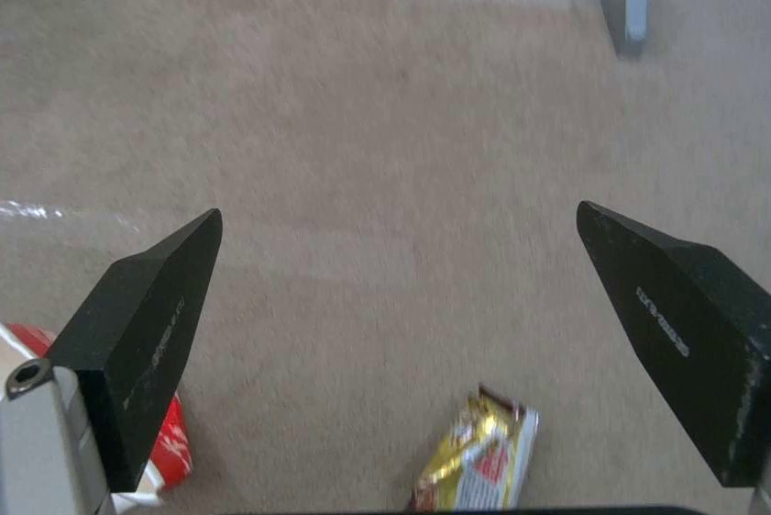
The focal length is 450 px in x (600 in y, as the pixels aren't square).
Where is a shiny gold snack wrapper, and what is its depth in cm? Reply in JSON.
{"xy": [475, 456], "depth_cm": 29.8}
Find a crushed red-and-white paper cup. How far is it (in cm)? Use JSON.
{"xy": [170, 444], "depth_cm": 31.8}
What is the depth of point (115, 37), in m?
0.667
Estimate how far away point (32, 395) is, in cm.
6.9
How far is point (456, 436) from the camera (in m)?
0.314
